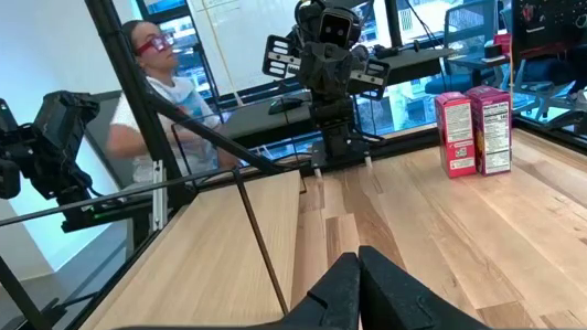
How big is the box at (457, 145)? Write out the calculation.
True size: about 13.2 cm
Opposite edges: (451, 93), (461, 175)
Size in the image = sqrt((461 - 451)^2 + (175 - 93)^2) = 83 px
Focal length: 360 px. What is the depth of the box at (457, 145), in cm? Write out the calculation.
Distance = focal length * true size / size in the image = 360 * 13.2 / 83 = 57.3 cm
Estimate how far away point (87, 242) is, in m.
3.333
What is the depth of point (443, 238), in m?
0.432
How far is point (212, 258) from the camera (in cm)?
43.8
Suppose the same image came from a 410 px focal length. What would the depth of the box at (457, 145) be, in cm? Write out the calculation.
Distance = focal length * true size / size in the image = 410 * 13.2 / 83 = 65.2 cm
